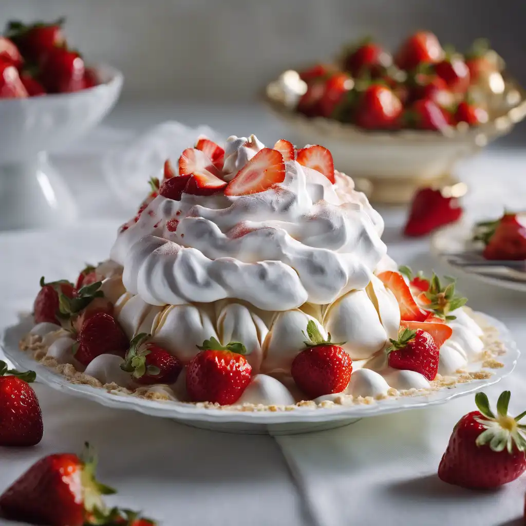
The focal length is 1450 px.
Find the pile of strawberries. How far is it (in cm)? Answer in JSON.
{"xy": [398, 86], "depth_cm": 130.5}
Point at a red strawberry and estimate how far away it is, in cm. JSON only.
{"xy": [321, 365], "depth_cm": 70.8}
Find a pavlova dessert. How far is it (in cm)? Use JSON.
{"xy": [256, 293], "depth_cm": 72.2}
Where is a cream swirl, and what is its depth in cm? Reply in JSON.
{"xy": [254, 243], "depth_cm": 73.4}
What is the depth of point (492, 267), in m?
0.988
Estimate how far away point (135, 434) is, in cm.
74.4
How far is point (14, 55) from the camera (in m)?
1.127
